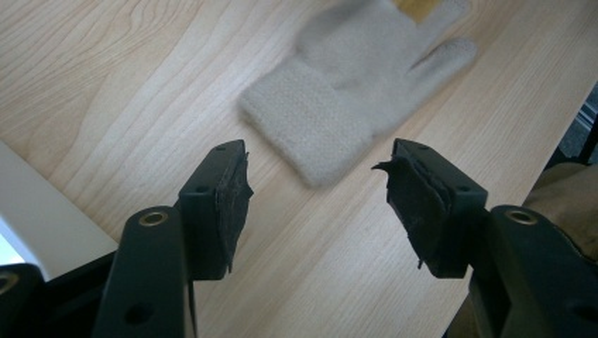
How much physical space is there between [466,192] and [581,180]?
23.6 cm

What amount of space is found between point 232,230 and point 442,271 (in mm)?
60

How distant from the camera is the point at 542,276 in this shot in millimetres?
54

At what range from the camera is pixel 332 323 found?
169mm

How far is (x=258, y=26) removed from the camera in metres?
0.214

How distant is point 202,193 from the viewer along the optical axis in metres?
0.077

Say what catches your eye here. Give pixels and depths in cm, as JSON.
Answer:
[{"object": "beige glove", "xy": [353, 85], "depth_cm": 19.0}]

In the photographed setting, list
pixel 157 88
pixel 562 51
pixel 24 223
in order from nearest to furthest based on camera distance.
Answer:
pixel 24 223 < pixel 157 88 < pixel 562 51

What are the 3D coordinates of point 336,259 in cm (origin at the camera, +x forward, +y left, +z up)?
(17.8, -2.3, -5.4)

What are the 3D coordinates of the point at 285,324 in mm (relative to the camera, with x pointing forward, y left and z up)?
(166, 7, -85)

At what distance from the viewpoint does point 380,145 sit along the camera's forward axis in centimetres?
20.0

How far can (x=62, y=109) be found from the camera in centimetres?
18.1

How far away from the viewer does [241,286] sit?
16.8 centimetres

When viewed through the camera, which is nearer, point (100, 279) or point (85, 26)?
point (100, 279)

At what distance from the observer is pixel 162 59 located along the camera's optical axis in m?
0.198

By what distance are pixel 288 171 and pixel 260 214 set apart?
3.2cm

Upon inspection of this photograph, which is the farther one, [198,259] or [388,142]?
[388,142]

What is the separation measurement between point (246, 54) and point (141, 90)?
7.1cm
